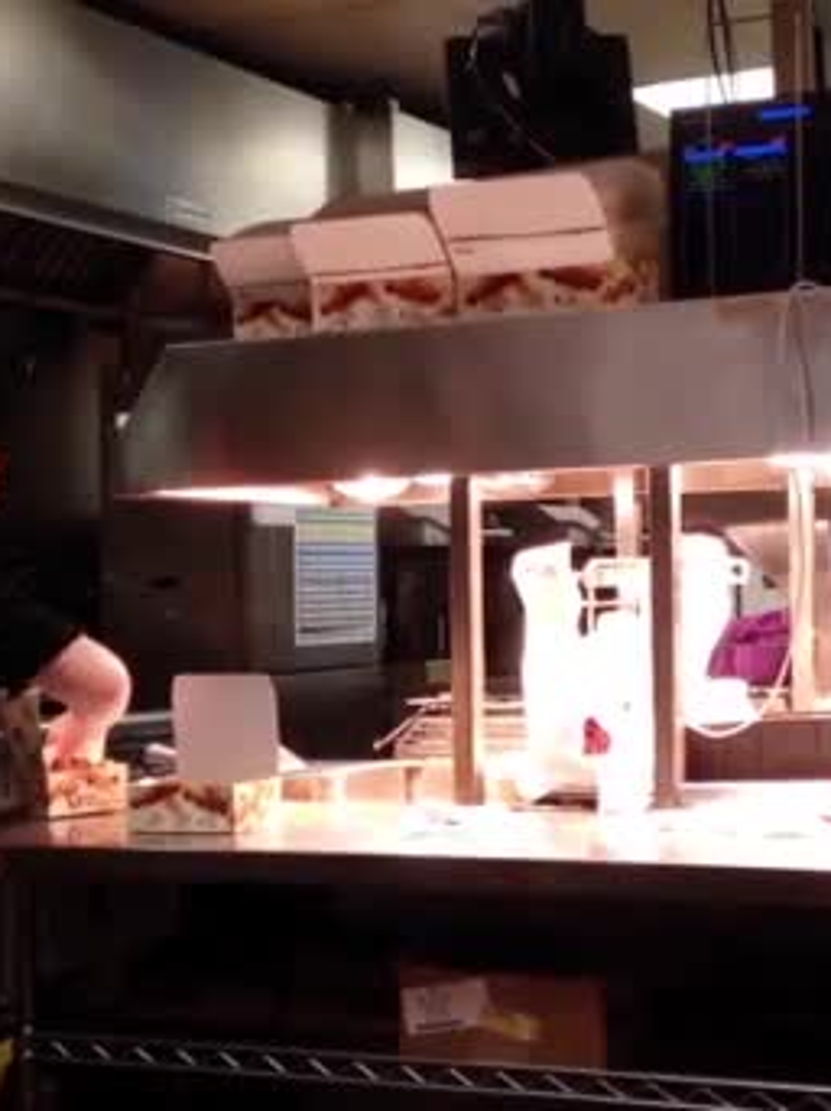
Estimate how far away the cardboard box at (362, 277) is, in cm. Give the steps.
Endpoints: (301, 268), (452, 268)
Actual span ≈ 18.6 cm
Span in the image = 452 − 301 = 151 px
Focal length ≈ 1880 px
Distance = focal length × actual span ÷ span in the image = 1880 × 18.6 ÷ 151 = 231.6 cm
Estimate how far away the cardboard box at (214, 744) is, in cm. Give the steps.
Endpoints: (205, 674), (205, 834)
Actual span ≈ 17.9 cm
Span in the image = 834 − 674 = 160 px
Distance = focal length × actual span ÷ span in the image = 1880 × 17.9 ÷ 160 = 210.3 cm
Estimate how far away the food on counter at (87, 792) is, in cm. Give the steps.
Endpoints: (45, 791), (129, 785)
Actual span ≈ 10.0 cm
Span in the image = √((129 − 45)² + (791 − 785)²) = 84 px
Distance = focal length × actual span ÷ span in the image = 1880 × 10.0 ÷ 84 = 223.8 cm
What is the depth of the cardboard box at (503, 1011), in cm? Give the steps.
Endpoints: (398, 1009), (607, 1024)
Actual span ≈ 22.2 cm
Span in the image = √((607 − 398)² + (1024 − 1009)²) = 210 px
Distance = focal length × actual span ÷ span in the image = 1880 × 22.2 ÷ 210 = 198.7 cm
